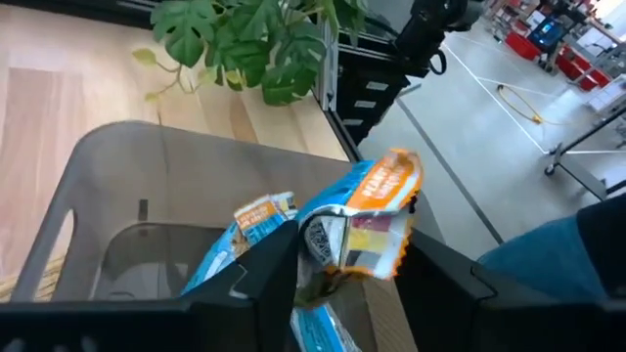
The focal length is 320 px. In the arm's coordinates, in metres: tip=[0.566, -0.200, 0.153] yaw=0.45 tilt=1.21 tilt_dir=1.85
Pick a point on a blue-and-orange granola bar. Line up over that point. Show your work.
Blue-and-orange granola bar: at (366, 210)
Going straight down, the gripper lands at: (345, 234)
Gap right in the picture: about -0.011 m (measured in the arm's xy plane; from this camera angle, the point appears right of the landing spot)
Gap up in the picture: about -0.018 m (measured in the arm's xy plane; from this camera angle, the point appears above the landing spot)
Picture right, in the arm's axes = (cos(yaw), sin(yaw)) = (cos(0.45), sin(0.45)) = (0.900, 0.435)
Picture up, in the arm's axes = (-sin(yaw), cos(yaw)) = (-0.435, 0.900)
Move = gap right * picture right + gap up * picture up = -0.011 * (0.900, 0.435) + (-0.018) * (-0.435, 0.900) = (-0.002, -0.021) m
Target = tip + move = (0.566, -0.200) + (-0.002, -0.021) = (0.564, -0.221) m
Length of the move = sqrt((-0.002)^2 + (-0.021)^2) = 0.021 m
Lined up already (within 0.02 m)? 0.021 >= 0.02, so no
